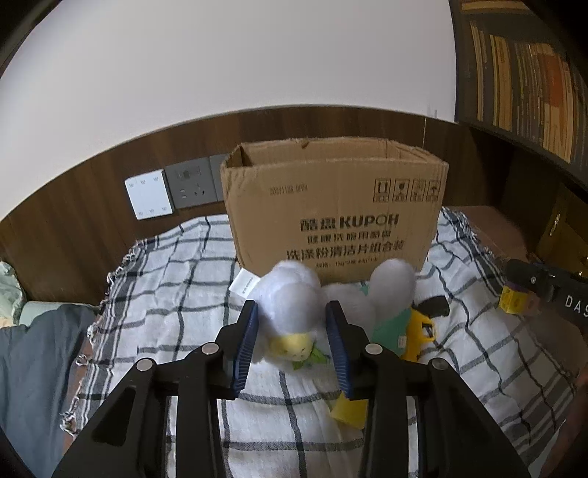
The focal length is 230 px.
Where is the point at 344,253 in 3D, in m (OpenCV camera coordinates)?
(0.057, 0.005, 0.237)

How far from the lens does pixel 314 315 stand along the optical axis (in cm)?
9.9

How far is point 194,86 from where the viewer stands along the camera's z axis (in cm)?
29.5

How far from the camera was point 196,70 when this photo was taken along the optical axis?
0.910 feet

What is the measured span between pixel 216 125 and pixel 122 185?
22.0 cm

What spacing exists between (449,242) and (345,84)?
336mm

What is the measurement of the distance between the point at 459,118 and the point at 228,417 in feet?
2.211

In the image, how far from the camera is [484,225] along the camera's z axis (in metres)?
0.390

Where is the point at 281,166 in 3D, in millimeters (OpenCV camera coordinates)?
(-8, -68, 178)

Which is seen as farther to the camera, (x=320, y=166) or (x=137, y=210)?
(x=137, y=210)

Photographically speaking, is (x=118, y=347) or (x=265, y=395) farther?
(x=118, y=347)

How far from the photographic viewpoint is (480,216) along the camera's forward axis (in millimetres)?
424

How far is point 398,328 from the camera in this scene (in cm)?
17.5

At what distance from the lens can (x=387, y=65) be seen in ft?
0.992

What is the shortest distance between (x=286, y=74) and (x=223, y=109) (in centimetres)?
12.8

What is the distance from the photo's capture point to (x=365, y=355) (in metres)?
0.071

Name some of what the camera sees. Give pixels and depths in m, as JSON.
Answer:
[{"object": "checked cloth", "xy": [176, 279], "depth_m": 0.282}, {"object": "open cardboard box", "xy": [331, 210], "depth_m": 0.205}, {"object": "white plush rabbit", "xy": [290, 305], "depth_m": 0.097}]

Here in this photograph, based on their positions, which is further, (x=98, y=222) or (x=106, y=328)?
(x=98, y=222)
